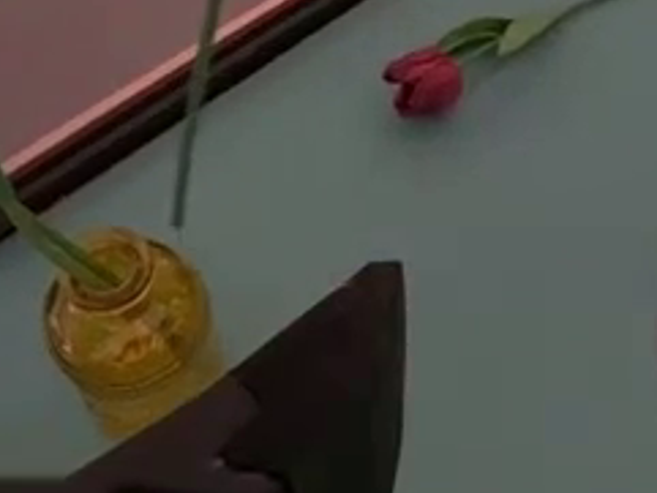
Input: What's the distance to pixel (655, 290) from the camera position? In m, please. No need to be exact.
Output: 0.47 meters, roughly.
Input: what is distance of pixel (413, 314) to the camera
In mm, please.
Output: Close to 467 millimeters.
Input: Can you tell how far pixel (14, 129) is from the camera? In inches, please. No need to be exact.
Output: Roughly 62 inches.
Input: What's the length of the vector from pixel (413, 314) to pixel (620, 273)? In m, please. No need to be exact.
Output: Roughly 0.12 meters in a straight line.
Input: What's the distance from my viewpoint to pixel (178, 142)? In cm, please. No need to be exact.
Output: The depth is 51 centimeters.
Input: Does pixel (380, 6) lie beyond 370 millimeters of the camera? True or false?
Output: True.
